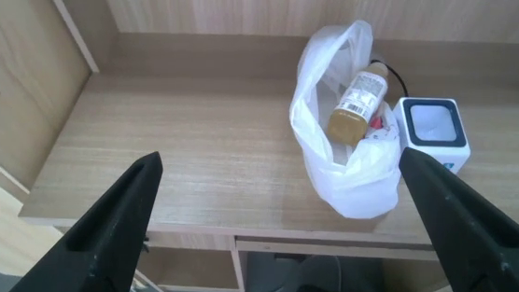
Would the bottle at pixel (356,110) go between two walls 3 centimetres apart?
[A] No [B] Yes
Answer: A
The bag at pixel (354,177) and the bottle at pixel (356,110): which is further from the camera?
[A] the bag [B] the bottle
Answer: B
